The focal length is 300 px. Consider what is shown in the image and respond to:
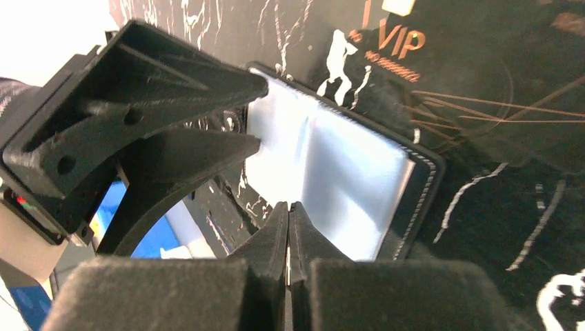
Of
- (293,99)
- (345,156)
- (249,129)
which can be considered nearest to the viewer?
(345,156)

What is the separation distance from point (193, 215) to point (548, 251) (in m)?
0.427

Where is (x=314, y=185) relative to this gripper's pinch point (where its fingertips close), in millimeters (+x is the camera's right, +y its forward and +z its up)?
(15, 38, 9)

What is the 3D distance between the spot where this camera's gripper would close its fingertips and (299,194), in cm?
5.5

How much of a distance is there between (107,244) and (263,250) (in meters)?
0.125

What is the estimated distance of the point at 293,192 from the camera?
8.22 inches

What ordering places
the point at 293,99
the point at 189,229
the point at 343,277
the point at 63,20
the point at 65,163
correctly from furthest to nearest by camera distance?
the point at 63,20 → the point at 189,229 → the point at 293,99 → the point at 65,163 → the point at 343,277

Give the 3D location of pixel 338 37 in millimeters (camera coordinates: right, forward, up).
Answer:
(23, 152, 67)

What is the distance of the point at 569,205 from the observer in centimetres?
9.6

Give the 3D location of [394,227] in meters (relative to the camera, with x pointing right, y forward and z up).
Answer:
(0.051, 0.149, -0.030)

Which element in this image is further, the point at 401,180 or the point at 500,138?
the point at 401,180

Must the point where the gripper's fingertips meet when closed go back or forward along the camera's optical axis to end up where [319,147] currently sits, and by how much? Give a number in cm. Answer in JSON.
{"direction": "forward", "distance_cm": 2.6}

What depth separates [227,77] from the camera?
0.169 meters

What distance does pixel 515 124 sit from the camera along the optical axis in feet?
0.289

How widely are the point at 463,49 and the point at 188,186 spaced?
0.544 feet

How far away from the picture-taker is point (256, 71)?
21.7cm

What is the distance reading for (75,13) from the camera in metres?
0.541

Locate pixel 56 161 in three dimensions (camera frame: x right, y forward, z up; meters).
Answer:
(-0.086, 0.108, 0.003)

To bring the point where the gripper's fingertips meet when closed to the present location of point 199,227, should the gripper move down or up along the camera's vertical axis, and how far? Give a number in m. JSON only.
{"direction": "down", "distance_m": 0.071}

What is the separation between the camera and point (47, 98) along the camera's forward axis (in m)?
0.128

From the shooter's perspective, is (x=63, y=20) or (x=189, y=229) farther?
(x=63, y=20)

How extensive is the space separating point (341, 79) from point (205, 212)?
306 mm

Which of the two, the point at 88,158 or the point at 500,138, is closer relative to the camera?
the point at 500,138

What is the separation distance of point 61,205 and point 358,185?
145 mm

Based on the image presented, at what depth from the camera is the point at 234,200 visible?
338mm

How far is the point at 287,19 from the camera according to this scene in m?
0.178

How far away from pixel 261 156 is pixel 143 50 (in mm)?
106
